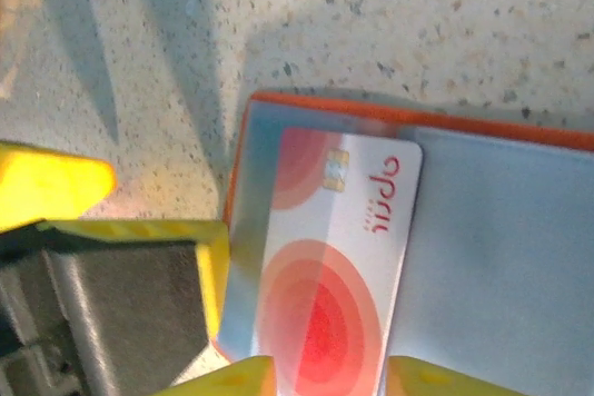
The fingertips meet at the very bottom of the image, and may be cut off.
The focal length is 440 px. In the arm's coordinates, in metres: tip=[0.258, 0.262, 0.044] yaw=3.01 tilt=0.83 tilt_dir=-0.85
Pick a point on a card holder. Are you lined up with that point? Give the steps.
Card holder: pixel (467, 124)
Spot straight below the gripper: (396, 352)
Error right in the picture ≈ 0.019 m
Error up in the picture ≈ 0.058 m
Picture right, in the arm's axes = (cos(yaw), sin(yaw)) = (cos(3.01), sin(3.01)) = (-0.991, 0.131)
Picture up, in the arm's axes = (-sin(yaw), cos(yaw)) = (-0.131, -0.991)
Move = error right × picture right + error up × picture up = 0.019 × (-0.991, 0.131) + 0.058 × (-0.131, -0.991) = (-0.026, -0.055) m
Goal = tip + move = (0.258, 0.262) + (-0.026, -0.055) = (0.232, 0.207) m
Distance to move = √((-0.026)² + (-0.055)²) = 0.061 m
Lined up (within 0.02 m)? 0.061 ≥ 0.02, so no
